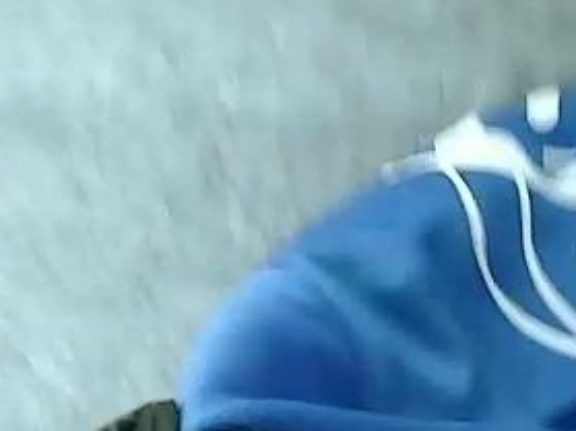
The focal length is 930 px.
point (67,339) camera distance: 33 cm.
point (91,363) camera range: 33 cm.
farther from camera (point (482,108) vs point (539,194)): Point (482,108).
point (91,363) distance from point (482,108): 16 cm.
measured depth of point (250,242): 32 cm.
